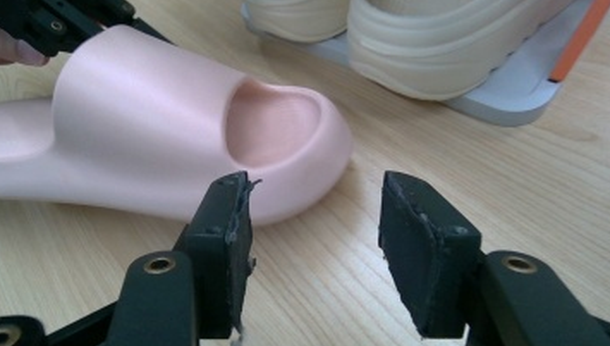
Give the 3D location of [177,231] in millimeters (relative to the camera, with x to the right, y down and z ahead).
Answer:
(-78, 36, 225)

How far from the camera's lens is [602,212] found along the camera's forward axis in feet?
0.605

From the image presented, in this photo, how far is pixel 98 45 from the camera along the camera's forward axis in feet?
0.605

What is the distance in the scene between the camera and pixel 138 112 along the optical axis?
17.6 centimetres

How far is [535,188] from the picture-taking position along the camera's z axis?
19.7 cm

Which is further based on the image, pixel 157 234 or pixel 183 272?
pixel 157 234

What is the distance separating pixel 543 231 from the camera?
0.185m

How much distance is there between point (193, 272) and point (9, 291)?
9.36 inches

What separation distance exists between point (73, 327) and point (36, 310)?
0.666 ft

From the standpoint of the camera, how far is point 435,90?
0.683ft

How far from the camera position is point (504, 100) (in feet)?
0.703

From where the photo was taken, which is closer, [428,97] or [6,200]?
[428,97]

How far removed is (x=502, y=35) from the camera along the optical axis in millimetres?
200

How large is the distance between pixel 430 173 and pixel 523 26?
0.094 metres

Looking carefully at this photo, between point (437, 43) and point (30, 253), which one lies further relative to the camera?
point (30, 253)

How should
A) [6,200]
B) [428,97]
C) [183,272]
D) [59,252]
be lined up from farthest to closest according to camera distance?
[6,200]
[59,252]
[428,97]
[183,272]

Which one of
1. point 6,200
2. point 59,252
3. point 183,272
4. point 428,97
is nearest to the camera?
point 183,272

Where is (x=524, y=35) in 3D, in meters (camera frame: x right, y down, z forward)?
(0.127, -0.079, 0.223)

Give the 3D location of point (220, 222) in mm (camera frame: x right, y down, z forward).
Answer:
(-18, 10, 77)

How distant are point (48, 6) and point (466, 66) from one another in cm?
21.9

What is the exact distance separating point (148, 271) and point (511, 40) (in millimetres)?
221

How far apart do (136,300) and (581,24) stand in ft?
0.787

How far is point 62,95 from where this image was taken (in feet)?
0.578
